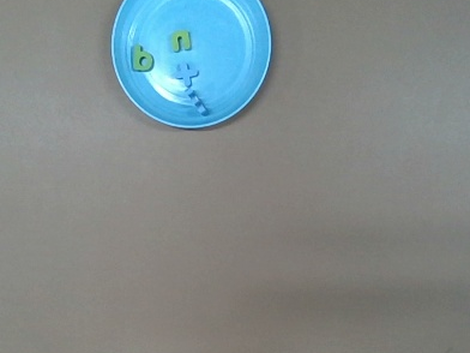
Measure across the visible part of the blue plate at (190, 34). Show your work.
True size ≈ 19.9 cm
Opposite edges: (112, 44), (270, 44)
Size in the image = 270 − 112 = 158 px
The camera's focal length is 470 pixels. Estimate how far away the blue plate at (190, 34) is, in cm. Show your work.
Depth = focal length × true size ÷ size in the image = 470 × 19.9 ÷ 158 = 59.2 cm
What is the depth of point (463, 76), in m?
0.594
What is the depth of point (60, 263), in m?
0.649
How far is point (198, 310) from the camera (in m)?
0.653
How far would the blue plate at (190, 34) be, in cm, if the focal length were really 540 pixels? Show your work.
Depth = focal length × true size ÷ size in the image = 540 × 19.9 ÷ 158 = 68.0 cm
